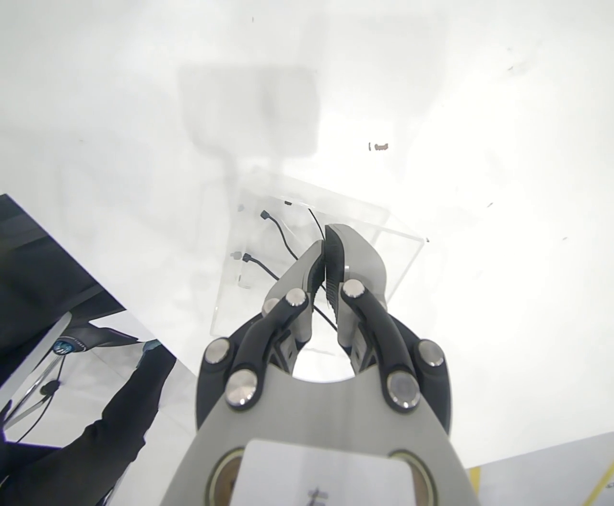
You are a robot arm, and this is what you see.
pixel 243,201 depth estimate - 0.136 m
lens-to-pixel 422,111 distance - 0.121 m
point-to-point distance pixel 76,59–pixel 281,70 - 0.097 m
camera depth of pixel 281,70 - 0.108 m
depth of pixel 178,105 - 0.112 m
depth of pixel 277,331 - 0.076 m
